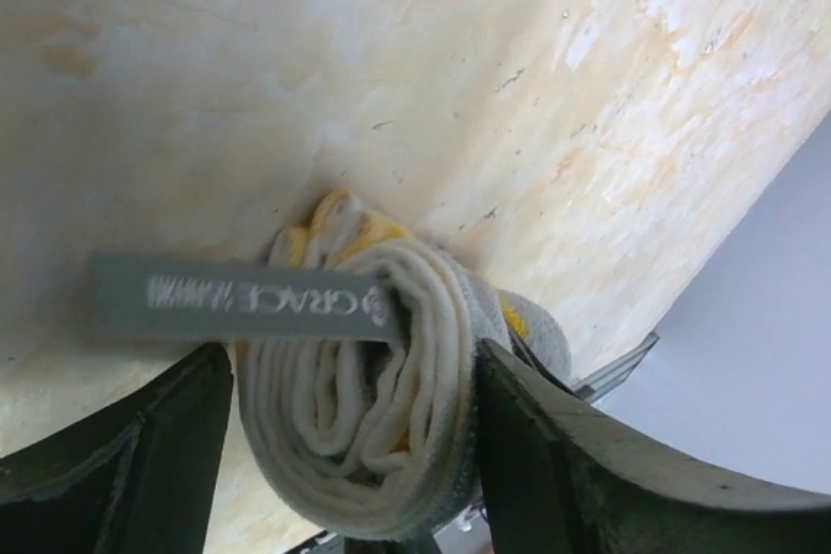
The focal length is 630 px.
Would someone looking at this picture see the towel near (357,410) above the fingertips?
No.
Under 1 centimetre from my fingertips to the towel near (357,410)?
No.
